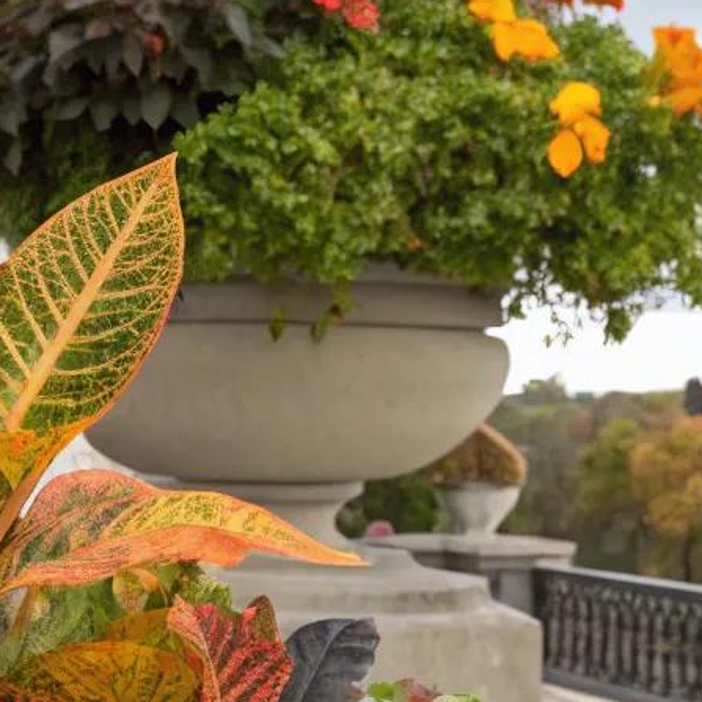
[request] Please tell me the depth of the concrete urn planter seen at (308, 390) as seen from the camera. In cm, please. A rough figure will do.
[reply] 391cm
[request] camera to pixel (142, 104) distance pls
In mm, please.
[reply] 3543mm
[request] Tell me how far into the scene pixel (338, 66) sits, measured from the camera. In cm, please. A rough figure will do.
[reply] 356cm
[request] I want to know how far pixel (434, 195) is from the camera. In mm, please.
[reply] 3644mm
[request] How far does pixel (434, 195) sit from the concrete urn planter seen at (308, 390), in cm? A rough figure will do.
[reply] 47cm
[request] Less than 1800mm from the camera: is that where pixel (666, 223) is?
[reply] no
